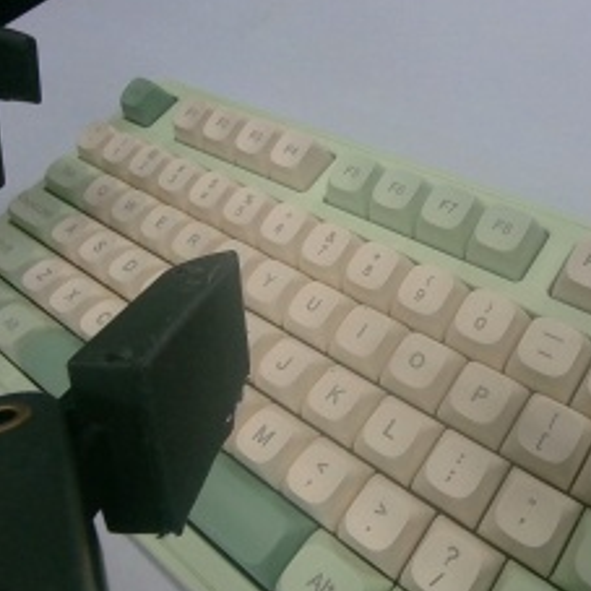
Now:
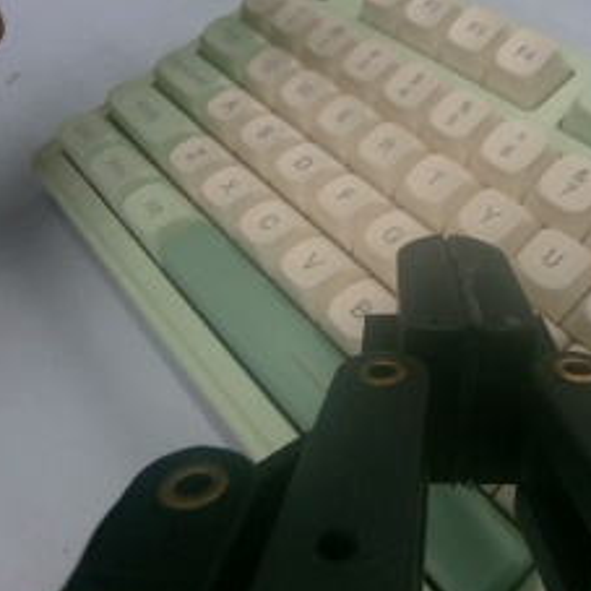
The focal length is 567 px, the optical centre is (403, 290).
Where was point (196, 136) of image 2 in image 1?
[45, 259]
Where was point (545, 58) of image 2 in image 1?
[305, 151]
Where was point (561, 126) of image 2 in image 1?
[326, 200]
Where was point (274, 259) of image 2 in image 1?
hidden
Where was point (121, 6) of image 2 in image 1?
out of view
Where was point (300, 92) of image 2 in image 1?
[127, 208]
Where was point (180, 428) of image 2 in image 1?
hidden
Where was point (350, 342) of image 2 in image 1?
hidden
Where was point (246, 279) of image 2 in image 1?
hidden
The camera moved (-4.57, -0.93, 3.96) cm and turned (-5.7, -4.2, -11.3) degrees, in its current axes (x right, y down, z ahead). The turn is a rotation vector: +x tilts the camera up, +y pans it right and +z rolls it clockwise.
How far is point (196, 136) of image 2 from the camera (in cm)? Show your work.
Same point in image 1: (45, 259)
Lens distortion: small
Corrected for the turn = (45, 259) rotated by (5.7, 4.2, 11.3) degrees = (113, 141)
Shift in x = 113 − 196 = -83 px
Pixels from centre = 113 − 403 = -290 px
Depth = (focal length × move right − pixels from centre × move ahead) / shift = (567 × (-4.57) − (-290) × 3.96) / (-83) = (-2591.19 − (-1148.4)) / (-83) = -1442.79 / (-83) = 17.4 cm
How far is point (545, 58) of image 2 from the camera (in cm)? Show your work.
Same point in image 1: (305, 151)
Lens distortion: small
Corrected for the turn = (305, 151) rotated by (5.7, 4.2, 11.3) degrees = (380, 78)
Shift in x = 380 − 545 = -165 px
Pixels from centre = 380 − 403 = -23 px
Depth = (focal length × move right − pixels from centre × move ahead) / shift = (567 × (-4.57) − (-23) × 3.96) / (-165) = (-2591.19 − (-91.08)) / (-165) = -2500.11 / (-165) = 15.2 cm
